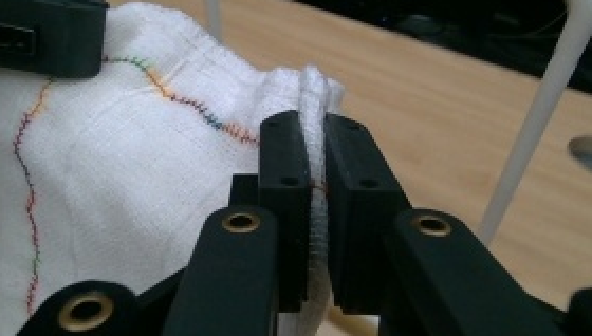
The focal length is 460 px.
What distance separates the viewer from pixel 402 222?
7.1cm

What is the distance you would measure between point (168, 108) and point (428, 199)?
22.9cm

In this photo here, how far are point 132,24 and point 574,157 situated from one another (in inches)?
13.63

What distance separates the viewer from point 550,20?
1731 millimetres

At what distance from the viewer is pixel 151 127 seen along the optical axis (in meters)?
0.136

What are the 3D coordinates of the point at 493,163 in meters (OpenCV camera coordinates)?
(0.148, -0.004, 0.353)

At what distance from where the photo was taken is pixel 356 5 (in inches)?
62.93

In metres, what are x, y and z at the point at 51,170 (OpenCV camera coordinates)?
(-0.078, 0.001, 0.142)

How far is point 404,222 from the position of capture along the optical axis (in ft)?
0.232

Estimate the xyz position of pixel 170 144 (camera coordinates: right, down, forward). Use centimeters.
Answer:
(-3.7, -0.7, 13.3)

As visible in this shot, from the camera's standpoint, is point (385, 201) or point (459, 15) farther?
point (459, 15)

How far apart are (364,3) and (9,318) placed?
168.1 cm

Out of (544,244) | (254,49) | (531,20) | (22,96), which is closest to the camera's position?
(22,96)

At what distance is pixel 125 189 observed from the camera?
0.132 m

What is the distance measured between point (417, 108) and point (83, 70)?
312 mm

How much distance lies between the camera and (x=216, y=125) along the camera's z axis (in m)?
0.126

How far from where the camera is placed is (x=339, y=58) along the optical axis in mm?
459

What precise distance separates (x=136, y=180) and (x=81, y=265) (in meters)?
0.033

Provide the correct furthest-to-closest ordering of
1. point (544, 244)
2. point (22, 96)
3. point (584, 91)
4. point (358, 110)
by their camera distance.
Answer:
point (584, 91)
point (358, 110)
point (544, 244)
point (22, 96)

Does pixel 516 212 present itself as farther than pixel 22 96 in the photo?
Yes

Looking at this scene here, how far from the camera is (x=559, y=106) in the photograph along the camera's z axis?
1.347ft

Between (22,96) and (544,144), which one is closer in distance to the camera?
(22,96)

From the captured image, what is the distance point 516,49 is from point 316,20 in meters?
1.524
